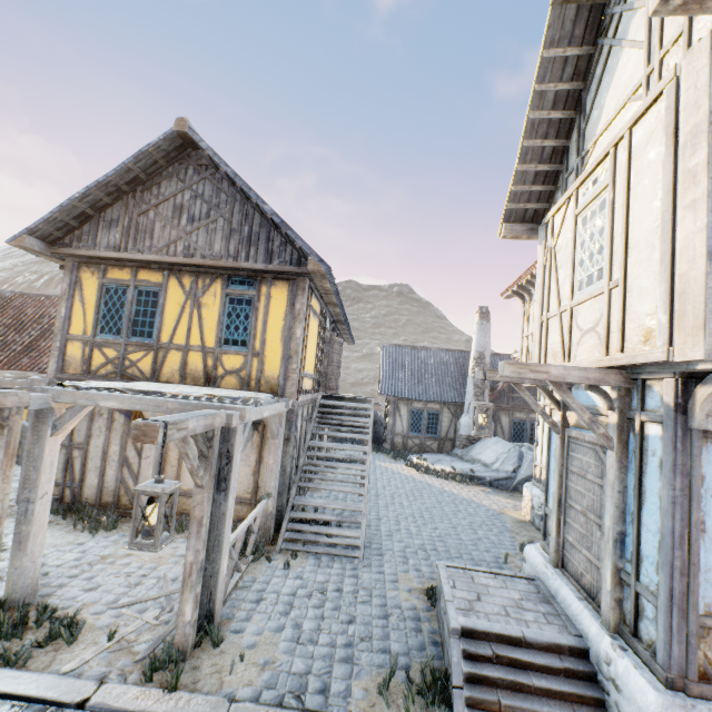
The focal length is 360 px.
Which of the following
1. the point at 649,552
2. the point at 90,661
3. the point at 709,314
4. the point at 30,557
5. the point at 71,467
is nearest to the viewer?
the point at 709,314

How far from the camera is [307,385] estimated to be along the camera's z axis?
983 centimetres

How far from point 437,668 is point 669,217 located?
5827mm

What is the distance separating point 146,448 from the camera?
780 cm

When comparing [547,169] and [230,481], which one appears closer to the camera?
[230,481]

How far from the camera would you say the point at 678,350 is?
3.28 meters

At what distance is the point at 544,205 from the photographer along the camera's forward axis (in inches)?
285

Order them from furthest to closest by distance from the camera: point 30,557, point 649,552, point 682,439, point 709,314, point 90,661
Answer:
1. point 30,557
2. point 90,661
3. point 649,552
4. point 682,439
5. point 709,314

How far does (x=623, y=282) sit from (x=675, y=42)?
8.74 ft

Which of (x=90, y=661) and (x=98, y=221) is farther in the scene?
(x=98, y=221)

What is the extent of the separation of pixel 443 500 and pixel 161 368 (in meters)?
9.26

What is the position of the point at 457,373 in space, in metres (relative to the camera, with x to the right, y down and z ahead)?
(5.75, 0.97, 20.09)

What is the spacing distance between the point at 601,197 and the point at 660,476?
3.63m

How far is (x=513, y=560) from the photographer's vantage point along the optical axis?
782 cm

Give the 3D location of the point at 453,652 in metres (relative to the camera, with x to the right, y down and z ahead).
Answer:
(1.11, 3.39, 4.07)

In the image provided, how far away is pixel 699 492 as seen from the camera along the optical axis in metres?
3.35

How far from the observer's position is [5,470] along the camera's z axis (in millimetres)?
4609

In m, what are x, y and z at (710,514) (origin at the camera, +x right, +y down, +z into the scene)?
(3.34, 1.50, 3.36)

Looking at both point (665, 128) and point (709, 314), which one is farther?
point (665, 128)

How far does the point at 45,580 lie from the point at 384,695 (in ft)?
17.9

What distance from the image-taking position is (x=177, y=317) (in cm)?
844

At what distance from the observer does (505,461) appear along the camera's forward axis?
14891 mm

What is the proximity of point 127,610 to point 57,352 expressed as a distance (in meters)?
6.40
